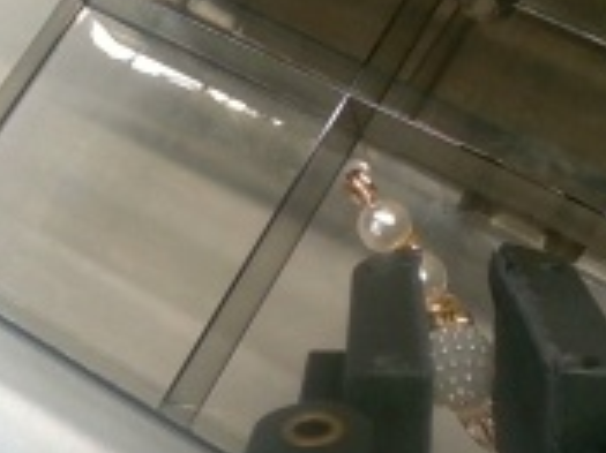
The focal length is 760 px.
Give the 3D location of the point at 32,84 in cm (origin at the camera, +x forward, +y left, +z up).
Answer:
(21.7, 7.3, 3.8)

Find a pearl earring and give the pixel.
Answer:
[431,309]

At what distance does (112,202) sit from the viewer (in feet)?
0.657

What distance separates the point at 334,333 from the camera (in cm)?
17.8

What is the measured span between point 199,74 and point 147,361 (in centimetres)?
7.9

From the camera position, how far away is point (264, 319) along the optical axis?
18.2 centimetres

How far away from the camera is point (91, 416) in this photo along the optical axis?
180 millimetres

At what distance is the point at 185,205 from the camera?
197 millimetres

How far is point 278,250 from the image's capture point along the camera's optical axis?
18.8 centimetres

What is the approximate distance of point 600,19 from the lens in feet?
0.338

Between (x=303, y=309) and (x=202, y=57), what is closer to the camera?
(x=303, y=309)

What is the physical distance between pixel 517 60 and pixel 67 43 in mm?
124

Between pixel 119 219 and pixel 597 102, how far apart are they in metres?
0.126

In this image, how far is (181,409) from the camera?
0.177 m

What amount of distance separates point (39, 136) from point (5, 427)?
7.6 cm

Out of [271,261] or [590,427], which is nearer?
[590,427]

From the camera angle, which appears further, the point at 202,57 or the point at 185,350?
the point at 202,57

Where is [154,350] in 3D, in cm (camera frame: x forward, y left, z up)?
(18.3, 3.5, -3.0)
